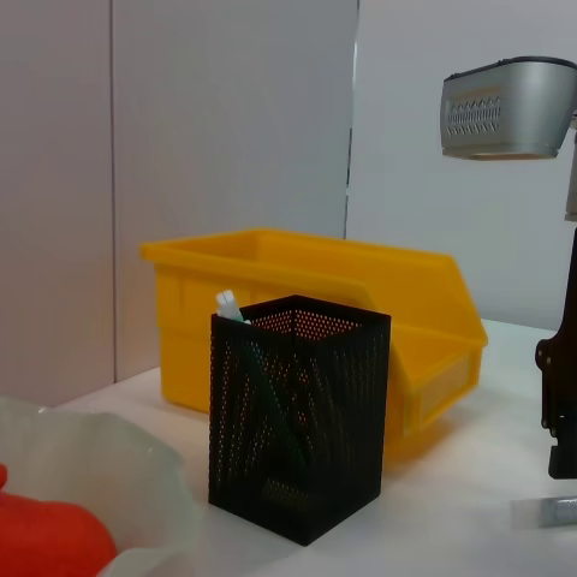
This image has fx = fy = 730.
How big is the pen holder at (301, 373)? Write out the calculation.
Physical span ≈ 13.8 cm
Opposite edges: (289, 538), (302, 297)
Span in the image = √((302 − 289)² + (538 − 297)²) = 241 px
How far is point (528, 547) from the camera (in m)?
0.39
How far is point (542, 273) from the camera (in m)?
0.84
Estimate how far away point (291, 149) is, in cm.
76.8
